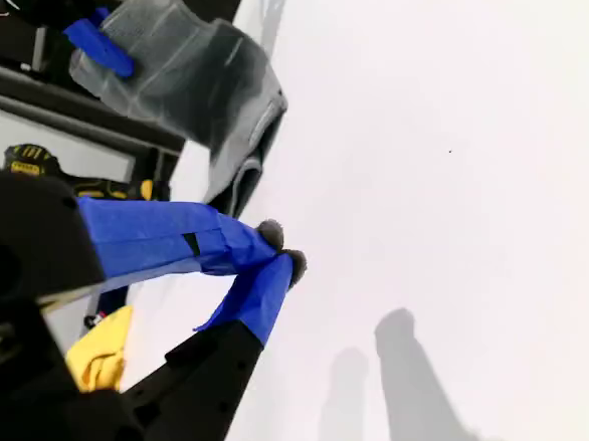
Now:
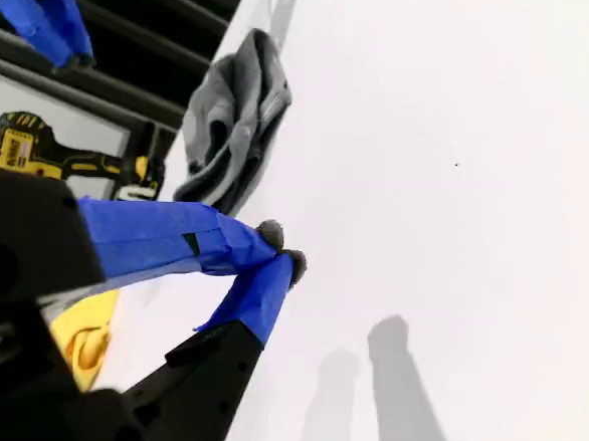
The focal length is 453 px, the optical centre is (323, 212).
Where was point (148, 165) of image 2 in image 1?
[153, 187]
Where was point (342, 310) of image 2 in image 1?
[347, 308]
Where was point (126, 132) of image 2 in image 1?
[131, 158]
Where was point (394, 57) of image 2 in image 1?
[383, 50]
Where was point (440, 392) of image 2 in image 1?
[451, 380]
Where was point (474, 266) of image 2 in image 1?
[477, 247]
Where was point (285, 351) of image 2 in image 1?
[294, 355]
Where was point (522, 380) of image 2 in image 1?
[534, 359]
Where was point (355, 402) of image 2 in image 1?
[366, 400]
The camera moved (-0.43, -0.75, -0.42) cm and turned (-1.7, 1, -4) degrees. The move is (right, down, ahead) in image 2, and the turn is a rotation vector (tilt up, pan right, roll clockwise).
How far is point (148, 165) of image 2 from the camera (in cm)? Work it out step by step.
In image 1: (153, 187)
Lens distortion: small
Without the rotation = (153, 187) rotated by (1.7, -1, 4) degrees = (146, 161)
Disparity in y = 161 - 165 = -4 px, too small to triangulate
Depth by eye: about 92.3 cm
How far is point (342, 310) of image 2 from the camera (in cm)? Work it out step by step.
In image 1: (347, 308)
Lens distortion: small
Without the rotation = (347, 308) rotated by (1.7, -1, 4) degrees = (333, 295)
Disparity in y = 295 - 310 = -15 px
Pixels from centre = 295 - 212 = 83 px
Depth = (focal length * move down - pixels from centre * move ahead) / disparity = (453 * (-0.75) - 83 * (-0.42)) / (-15) = (-339.75 - (-34.86)) / (-15) = -304.89 / (-15) = 20.3 cm
